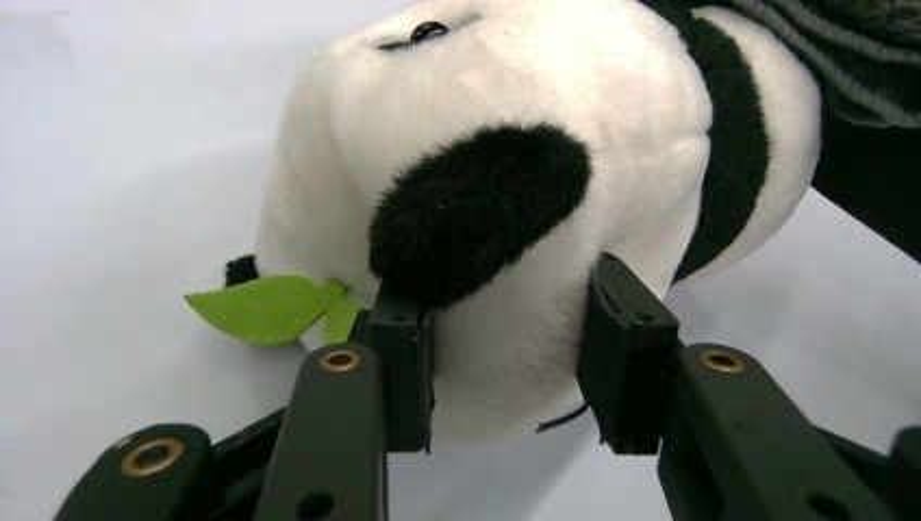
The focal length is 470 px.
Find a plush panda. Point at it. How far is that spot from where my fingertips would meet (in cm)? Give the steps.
Where the fingertips would meet: at (500, 292), depth ~ 11.4 cm
Plush panda: at (522, 135), depth ~ 9.4 cm
Forward = object depth - fingertip depth = 9.4 - 11.4 = -2.0 cm
Right of the fingertips ~ 0.3 cm
Down from the fingertips ~ -3.2 cm
Total distance = sqrt(forward**2 + right**2 + down**2) = sqrt((-2.0)**2 + 0.3**2 + (-3.2)**2) = 3.8 cm
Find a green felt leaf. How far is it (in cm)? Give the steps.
Pixel: (263, 309)
Opposite edges: (194, 310), (324, 310)
Span in pixels = 324 - 194 = 130 px
True span ~ 3.4 cm
Distance from the camera = focal length * true span / span in pixels = 470 * 3.4 / 130 = 12.3 cm
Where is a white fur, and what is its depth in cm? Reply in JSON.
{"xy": [581, 66], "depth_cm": 10.8}
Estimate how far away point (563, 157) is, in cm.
9.7
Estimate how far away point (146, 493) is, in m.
0.050
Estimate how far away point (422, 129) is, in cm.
10.2
